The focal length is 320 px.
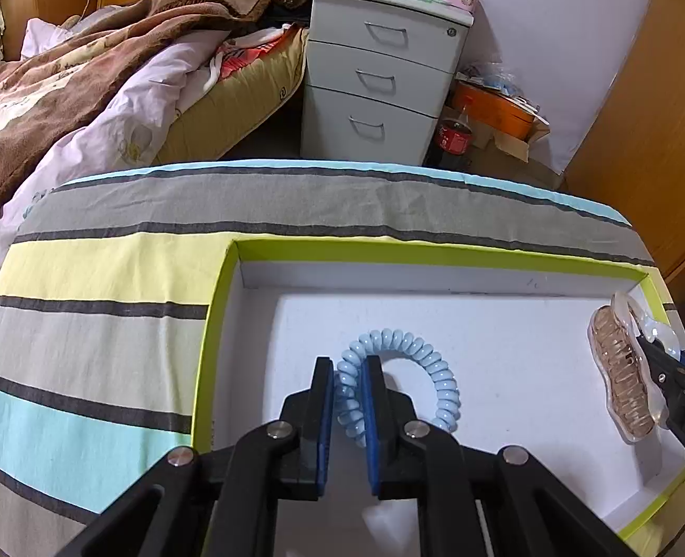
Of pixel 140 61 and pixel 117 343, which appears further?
pixel 140 61

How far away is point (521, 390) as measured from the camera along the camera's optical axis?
0.134 meters

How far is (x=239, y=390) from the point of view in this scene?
0.118m

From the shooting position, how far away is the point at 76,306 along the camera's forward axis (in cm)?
12.7

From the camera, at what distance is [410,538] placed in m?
0.093

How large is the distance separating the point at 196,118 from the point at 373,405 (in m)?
0.613

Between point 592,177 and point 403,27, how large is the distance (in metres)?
0.829

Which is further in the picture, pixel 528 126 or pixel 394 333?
pixel 528 126

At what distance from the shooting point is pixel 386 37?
0.618 metres

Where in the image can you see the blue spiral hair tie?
[403, 384]

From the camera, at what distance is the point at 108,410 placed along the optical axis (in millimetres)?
104

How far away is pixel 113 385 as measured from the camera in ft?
0.362

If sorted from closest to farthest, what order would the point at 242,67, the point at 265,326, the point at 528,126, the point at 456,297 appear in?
the point at 265,326, the point at 456,297, the point at 242,67, the point at 528,126

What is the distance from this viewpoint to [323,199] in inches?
7.39

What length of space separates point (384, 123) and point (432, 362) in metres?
0.837

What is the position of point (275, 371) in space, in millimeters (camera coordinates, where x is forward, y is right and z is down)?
(126, -27, 38)

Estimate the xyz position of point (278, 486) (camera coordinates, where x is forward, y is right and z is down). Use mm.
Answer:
(60, -15, 47)

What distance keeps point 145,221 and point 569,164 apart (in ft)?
4.852
